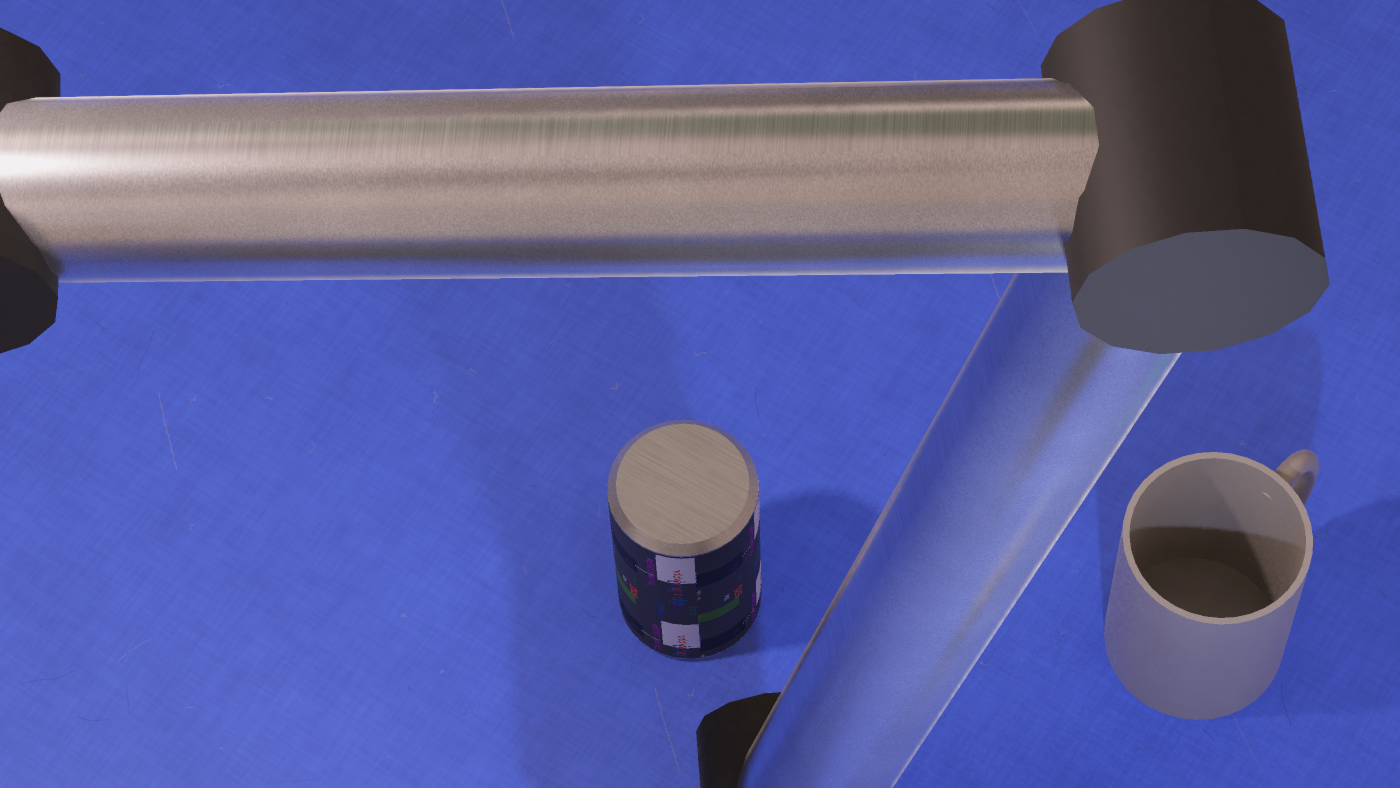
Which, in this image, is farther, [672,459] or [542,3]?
[542,3]

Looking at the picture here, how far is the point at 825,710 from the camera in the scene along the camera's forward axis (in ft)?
4.423

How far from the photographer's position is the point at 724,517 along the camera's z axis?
1.576 metres

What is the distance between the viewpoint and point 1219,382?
173.6 cm

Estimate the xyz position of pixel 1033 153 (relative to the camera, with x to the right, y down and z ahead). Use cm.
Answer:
(9.4, -6.8, 102.6)

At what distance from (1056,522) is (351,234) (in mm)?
269

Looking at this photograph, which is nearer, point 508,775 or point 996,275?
point 508,775

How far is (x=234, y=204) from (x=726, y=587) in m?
0.586

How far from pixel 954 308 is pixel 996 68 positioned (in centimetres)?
13.8

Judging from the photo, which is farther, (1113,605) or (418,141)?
(1113,605)

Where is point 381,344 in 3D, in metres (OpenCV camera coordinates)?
(-0.154, -0.024, 1.757)

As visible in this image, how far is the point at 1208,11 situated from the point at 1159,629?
23.61 inches

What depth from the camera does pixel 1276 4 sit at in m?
1.832

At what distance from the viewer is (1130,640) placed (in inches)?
63.92

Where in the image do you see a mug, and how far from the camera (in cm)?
[1209,566], 168.8 cm

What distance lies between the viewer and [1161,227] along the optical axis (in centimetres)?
100.1

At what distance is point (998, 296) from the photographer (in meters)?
1.760

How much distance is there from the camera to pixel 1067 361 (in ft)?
3.598
